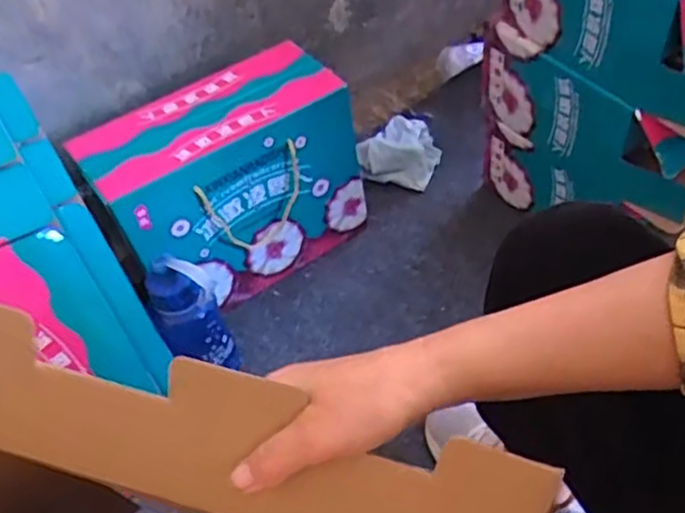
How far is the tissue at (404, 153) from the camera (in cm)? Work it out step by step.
Edges: (356, 153), (441, 153)
Real size ~ 14.4 cm
Size in the image = 441 - 356 = 85 px
Focal length ~ 690 px
Depth = focal length * real size / size in the image = 690 * 14.4 / 85 = 116.9 cm
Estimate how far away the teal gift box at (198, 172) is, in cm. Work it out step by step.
Edges: (100, 204), (349, 91)
Real size ~ 38.5 cm
Size in the image = sqrt((349 - 100)**2 + (204 - 91)**2) = 273 px
Depth = focal length * real size / size in the image = 690 * 38.5 / 273 = 97.3 cm
